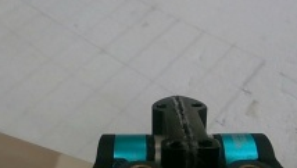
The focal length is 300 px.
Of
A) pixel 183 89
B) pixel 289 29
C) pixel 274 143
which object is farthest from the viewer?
pixel 289 29

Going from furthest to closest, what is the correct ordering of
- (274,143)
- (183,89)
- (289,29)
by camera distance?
(289,29), (183,89), (274,143)

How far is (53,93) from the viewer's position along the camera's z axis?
0.527ft

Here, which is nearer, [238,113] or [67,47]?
[238,113]

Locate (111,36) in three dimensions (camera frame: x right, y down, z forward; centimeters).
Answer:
(-2.2, -2.8, 18.6)

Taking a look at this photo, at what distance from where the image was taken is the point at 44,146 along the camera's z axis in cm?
14.0

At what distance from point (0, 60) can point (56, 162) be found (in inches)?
3.45

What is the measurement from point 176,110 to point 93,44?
109mm

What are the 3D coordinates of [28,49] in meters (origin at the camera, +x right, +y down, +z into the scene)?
(-0.073, -0.021, 0.184)

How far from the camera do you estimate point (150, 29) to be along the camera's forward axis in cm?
18.7

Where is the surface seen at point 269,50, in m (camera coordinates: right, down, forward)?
(0.067, -0.018, 0.169)

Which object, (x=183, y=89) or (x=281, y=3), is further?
(x=281, y=3)

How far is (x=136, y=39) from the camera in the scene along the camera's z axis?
0.599ft

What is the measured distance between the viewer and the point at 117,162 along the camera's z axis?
2.89 inches

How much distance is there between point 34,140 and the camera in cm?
14.3

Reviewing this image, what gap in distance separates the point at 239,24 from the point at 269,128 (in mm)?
73

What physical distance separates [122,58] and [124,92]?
0.079ft

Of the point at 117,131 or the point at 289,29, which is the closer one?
the point at 117,131

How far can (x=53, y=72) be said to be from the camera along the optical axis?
0.170m

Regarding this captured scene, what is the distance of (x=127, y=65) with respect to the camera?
169 mm

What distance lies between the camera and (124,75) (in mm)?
165

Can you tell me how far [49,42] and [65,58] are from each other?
2.0 centimetres

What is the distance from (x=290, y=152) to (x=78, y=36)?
134 millimetres
